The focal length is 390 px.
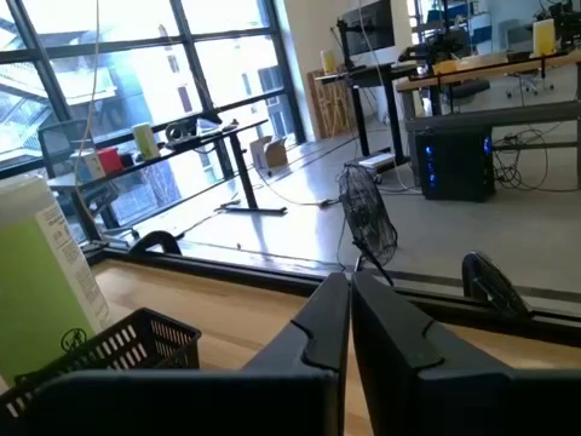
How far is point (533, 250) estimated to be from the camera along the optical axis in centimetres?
196.3

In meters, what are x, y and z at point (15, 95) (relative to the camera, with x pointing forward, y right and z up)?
(3.271, -2.202, 0.986)

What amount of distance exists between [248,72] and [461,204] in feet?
10.541

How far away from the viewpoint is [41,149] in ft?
11.075

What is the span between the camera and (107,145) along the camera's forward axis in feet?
11.974

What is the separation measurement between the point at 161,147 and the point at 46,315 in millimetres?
2544

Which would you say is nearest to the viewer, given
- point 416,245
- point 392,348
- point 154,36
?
point 392,348

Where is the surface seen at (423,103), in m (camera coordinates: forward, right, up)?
(3.391, 1.177, 1.012)

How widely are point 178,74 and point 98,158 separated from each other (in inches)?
90.47

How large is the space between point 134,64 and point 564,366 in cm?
430.0

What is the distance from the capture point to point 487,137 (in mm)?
2543

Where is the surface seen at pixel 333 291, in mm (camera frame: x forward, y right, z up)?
(89, 10, -17)

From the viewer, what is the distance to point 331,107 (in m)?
5.321

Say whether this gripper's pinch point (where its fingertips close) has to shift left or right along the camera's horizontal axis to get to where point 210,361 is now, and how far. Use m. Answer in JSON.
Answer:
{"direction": "left", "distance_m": 0.098}

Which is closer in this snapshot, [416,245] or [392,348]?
[392,348]

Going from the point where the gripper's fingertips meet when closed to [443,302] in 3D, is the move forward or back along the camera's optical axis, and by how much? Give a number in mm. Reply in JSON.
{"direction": "forward", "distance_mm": 258}

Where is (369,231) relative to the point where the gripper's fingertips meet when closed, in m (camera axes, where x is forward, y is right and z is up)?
(1.856, 0.387, -0.052)

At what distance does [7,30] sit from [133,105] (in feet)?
3.473

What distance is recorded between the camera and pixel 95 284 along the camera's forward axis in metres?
0.430

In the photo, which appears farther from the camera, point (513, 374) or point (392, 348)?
point (392, 348)

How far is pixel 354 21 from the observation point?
304.5cm

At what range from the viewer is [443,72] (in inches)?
86.52

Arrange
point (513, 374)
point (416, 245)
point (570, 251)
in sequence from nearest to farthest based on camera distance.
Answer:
point (513, 374), point (570, 251), point (416, 245)

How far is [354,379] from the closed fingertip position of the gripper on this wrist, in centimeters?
25.2

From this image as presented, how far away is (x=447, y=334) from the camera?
0.067m

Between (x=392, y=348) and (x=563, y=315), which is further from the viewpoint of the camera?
(x=563, y=315)

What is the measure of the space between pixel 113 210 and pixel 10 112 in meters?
1.086
